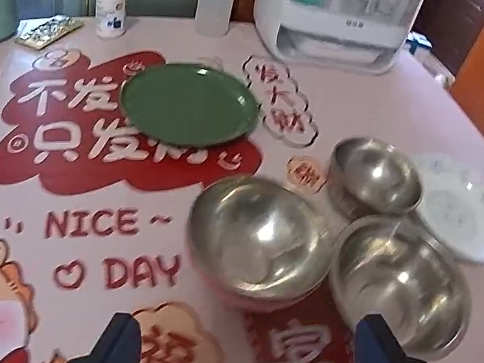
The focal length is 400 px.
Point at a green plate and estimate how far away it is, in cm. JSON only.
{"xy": [189, 104], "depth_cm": 50.1}
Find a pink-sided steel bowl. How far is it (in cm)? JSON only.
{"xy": [259, 238], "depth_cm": 35.0}
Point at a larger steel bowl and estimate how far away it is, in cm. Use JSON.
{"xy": [402, 284], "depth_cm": 39.4}
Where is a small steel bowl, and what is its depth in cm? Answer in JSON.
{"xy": [376, 177], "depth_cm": 43.8}
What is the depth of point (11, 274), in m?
0.314
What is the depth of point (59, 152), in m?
0.413
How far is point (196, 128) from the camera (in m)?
0.475
